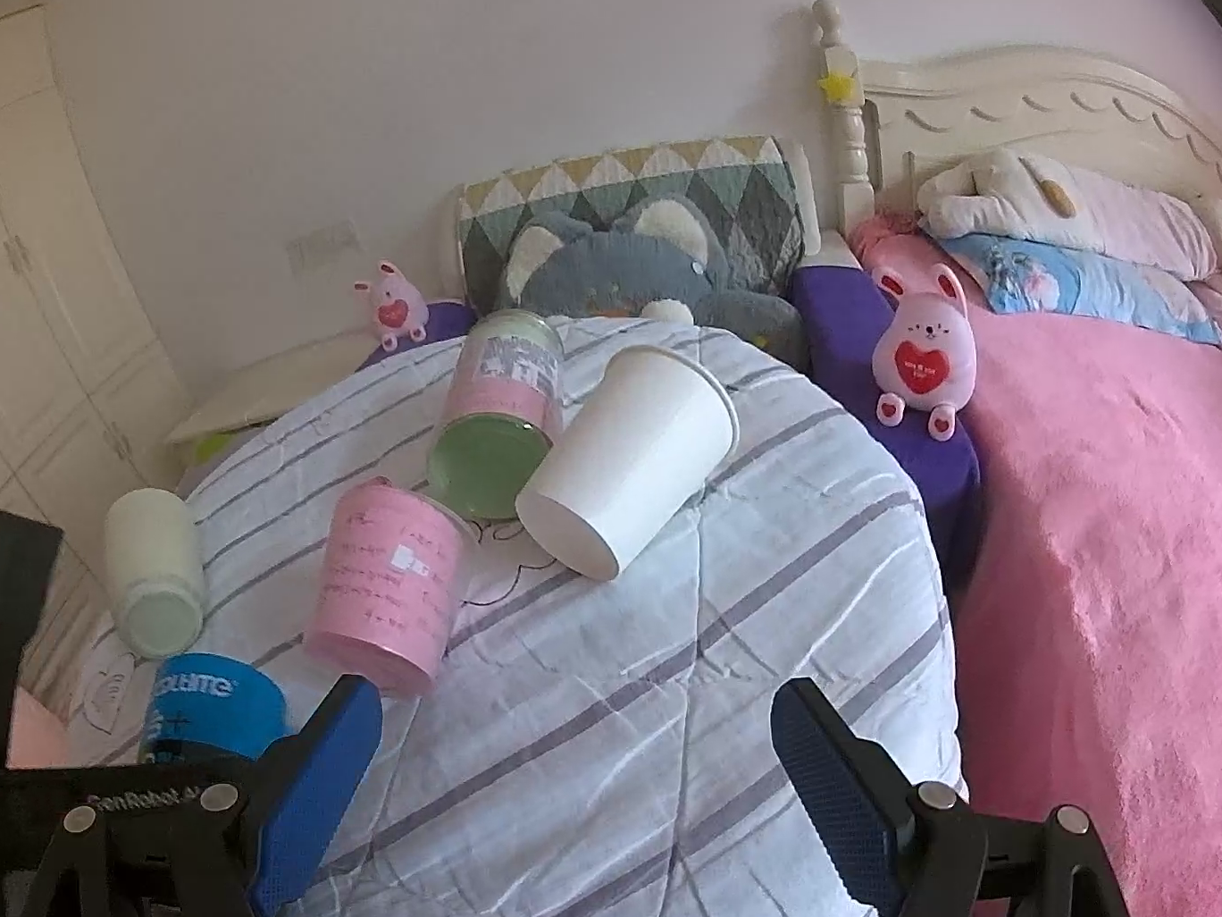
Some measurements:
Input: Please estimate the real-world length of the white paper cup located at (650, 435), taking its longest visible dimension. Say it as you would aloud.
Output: ten centimetres
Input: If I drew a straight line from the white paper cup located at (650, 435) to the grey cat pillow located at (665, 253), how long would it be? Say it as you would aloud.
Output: seventy-four centimetres
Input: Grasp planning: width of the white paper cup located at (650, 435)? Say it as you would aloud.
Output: six centimetres
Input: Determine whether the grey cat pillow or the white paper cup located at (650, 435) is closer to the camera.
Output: the white paper cup
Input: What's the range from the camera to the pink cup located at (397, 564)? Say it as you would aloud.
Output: twenty centimetres
